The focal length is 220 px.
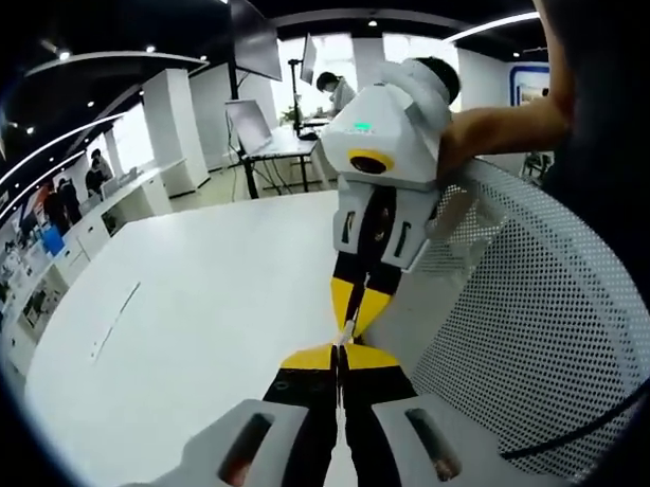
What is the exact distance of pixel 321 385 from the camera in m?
0.070

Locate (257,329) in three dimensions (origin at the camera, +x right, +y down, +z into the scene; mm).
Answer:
(-113, 144, 344)

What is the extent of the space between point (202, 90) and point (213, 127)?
95.4cm

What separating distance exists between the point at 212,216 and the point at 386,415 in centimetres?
83.1

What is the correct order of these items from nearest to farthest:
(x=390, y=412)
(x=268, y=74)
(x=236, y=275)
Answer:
(x=390, y=412), (x=236, y=275), (x=268, y=74)

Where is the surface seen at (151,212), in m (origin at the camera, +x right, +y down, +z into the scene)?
(-2.449, -0.426, 2.445)

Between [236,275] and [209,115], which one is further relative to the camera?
[209,115]

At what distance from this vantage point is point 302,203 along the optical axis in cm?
71.9

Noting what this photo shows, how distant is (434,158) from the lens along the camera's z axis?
0.324 ft

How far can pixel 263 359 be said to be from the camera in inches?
11.69

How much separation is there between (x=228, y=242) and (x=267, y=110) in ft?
13.399

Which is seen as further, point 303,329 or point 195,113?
point 195,113

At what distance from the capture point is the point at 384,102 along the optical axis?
90 millimetres

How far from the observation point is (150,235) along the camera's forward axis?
71.2cm

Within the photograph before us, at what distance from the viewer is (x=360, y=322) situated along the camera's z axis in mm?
164

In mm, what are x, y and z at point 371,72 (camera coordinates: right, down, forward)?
(798, -3083, 3117)

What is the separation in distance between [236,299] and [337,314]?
29.9 centimetres

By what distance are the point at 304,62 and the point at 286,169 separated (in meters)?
1.867

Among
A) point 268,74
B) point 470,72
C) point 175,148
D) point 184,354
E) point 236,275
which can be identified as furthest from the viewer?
point 175,148

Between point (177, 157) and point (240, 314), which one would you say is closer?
point (240, 314)

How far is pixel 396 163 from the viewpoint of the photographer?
0.102 metres

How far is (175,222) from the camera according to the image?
0.766 meters

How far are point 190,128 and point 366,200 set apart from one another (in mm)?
4851
